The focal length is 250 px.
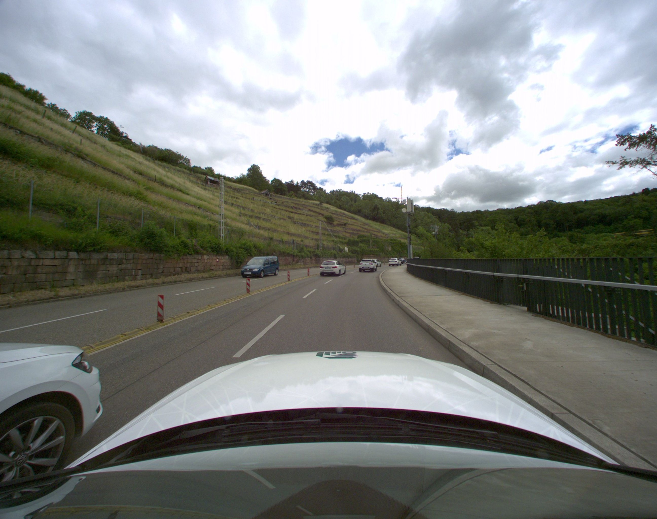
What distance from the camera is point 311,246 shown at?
48.8 metres

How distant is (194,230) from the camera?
1946cm

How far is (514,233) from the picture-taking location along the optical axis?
11479 mm

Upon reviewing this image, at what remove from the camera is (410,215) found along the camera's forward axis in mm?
34451

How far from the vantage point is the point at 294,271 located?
31011 mm

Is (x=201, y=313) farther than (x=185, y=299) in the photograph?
No

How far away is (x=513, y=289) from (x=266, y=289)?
10.4 metres

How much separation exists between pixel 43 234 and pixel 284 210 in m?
68.0

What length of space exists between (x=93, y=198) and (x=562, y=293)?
67.0 feet

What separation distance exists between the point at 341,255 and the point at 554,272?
165 ft

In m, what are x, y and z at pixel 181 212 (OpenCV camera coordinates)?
(-16.24, -4.79, 26.31)

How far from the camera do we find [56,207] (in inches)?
449

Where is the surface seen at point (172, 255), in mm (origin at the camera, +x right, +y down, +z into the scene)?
(-10054, -160, 15428)

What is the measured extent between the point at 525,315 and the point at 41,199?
60.7ft

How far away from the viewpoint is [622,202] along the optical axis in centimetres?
1009

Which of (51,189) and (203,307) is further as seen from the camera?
(51,189)

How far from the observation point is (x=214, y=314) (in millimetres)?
7073

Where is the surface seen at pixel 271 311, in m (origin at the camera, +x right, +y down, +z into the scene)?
(-1.81, 1.57, 7.26)

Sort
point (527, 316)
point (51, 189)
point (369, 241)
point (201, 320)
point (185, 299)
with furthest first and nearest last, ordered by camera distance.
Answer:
1. point (369, 241)
2. point (51, 189)
3. point (185, 299)
4. point (201, 320)
5. point (527, 316)

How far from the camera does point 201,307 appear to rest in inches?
320

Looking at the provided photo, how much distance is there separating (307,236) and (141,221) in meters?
40.3

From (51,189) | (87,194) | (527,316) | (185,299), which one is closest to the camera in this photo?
(527,316)

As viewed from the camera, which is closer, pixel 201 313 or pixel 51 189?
pixel 201 313
